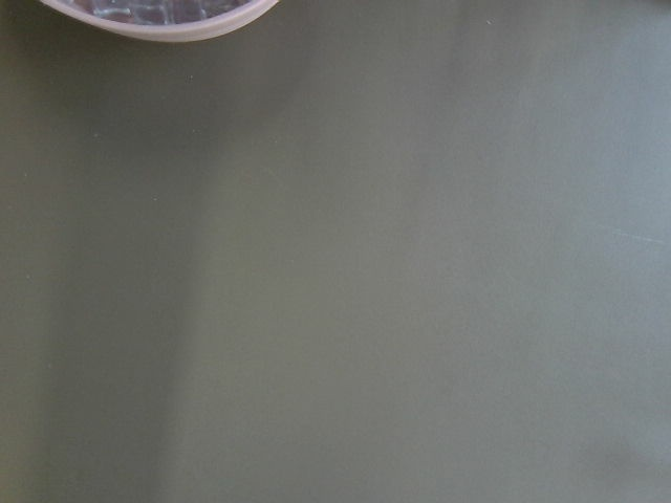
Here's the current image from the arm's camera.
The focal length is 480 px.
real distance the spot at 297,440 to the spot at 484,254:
19.7 centimetres.
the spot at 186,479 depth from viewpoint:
35.6 centimetres.
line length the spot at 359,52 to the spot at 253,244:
15.3 centimetres.
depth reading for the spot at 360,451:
36.7 centimetres.
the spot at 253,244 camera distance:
34.3 centimetres.
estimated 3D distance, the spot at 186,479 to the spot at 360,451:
13.0 centimetres.
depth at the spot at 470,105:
34.7 centimetres.
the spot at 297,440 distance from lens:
36.2 centimetres.
